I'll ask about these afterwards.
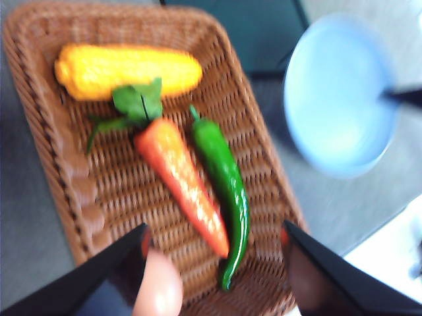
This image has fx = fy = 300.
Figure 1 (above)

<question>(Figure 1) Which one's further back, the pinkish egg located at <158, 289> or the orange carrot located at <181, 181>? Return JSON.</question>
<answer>{"answer": "orange carrot"}</answer>
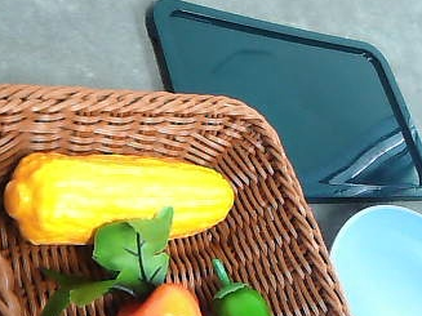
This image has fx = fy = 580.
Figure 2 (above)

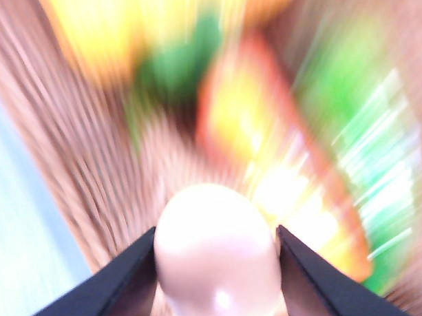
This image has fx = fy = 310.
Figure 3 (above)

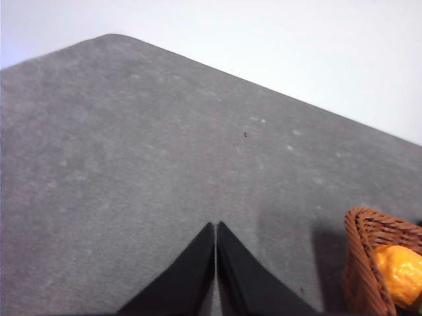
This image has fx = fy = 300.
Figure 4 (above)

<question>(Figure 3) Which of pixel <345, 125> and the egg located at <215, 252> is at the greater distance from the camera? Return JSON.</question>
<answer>{"answer": "pixel <345, 125>"}</answer>
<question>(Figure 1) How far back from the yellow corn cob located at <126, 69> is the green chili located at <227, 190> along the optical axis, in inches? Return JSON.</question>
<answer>{"answer_in": 2.1}</answer>
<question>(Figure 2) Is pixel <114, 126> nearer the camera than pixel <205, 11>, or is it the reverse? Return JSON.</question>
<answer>{"answer": "pixel <114, 126>"}</answer>
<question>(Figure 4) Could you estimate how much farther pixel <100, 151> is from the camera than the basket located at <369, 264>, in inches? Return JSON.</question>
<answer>{"answer_in": 4.3}</answer>
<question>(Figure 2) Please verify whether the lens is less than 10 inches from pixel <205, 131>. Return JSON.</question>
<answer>{"answer": false}</answer>
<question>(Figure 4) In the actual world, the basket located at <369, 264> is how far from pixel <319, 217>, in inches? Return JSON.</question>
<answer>{"answer_in": 5.7}</answer>
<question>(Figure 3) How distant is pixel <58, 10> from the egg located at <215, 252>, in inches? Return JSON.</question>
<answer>{"answer_in": 4.7}</answer>
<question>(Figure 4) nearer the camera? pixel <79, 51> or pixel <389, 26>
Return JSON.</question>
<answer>{"answer": "pixel <79, 51>"}</answer>
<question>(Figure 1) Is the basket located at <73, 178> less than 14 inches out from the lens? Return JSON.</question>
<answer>{"answer": true}</answer>
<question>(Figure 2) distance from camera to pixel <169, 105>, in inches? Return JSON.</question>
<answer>{"answer_in": 12.6}</answer>
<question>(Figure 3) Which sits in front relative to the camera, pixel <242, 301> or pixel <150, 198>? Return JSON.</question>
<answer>{"answer": "pixel <242, 301>"}</answer>
